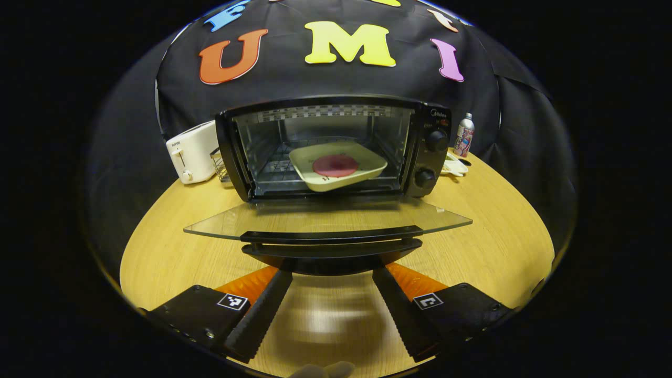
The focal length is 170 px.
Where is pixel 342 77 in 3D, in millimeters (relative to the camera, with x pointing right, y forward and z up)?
(24, 437, 440)

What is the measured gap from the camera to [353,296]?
0.146 metres

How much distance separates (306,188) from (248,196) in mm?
98

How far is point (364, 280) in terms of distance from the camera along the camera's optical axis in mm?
162

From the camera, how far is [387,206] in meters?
0.258

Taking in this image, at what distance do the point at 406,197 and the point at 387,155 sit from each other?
91 mm

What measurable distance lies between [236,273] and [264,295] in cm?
12.3

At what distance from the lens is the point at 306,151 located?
0.957 ft

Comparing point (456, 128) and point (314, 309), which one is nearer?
point (314, 309)

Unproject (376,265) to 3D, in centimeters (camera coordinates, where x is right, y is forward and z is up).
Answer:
(3.2, 11.7, -6.5)

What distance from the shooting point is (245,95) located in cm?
42.6

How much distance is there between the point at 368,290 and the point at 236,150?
0.856 ft

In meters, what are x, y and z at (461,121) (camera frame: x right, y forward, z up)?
(0.414, 0.382, 0.265)

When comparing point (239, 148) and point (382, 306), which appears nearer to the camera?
point (382, 306)

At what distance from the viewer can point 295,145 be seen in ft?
1.221

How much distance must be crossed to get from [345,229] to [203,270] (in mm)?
220

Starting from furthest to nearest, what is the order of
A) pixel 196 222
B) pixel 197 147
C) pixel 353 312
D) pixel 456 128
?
pixel 456 128 > pixel 197 147 > pixel 196 222 > pixel 353 312

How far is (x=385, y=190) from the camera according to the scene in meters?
0.243

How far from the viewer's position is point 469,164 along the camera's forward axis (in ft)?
1.286

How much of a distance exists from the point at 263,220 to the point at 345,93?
504mm

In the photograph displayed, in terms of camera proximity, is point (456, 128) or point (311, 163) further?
point (456, 128)

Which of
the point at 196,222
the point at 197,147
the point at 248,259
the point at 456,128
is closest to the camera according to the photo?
the point at 248,259

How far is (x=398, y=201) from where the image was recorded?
0.871 ft
